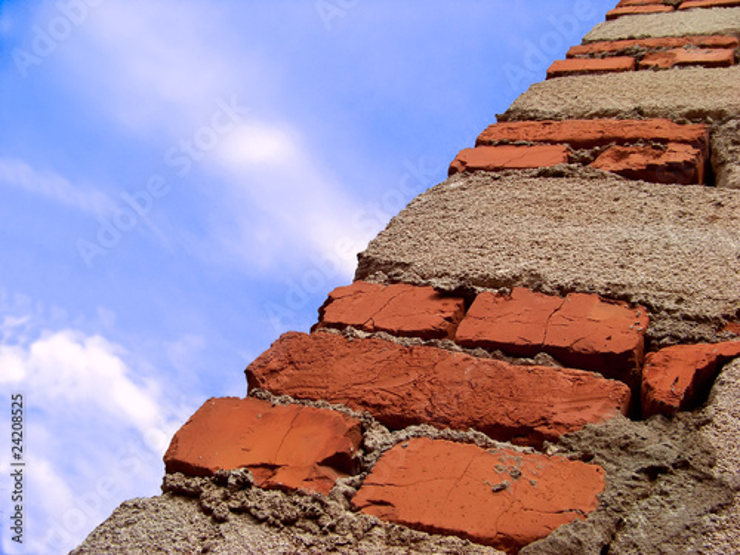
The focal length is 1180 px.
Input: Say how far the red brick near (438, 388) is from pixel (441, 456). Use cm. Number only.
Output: 5.7
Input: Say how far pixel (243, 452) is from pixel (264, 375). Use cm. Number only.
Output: 7.0
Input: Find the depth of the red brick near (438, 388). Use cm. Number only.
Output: 67.4
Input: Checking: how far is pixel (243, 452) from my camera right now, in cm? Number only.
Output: 65.0
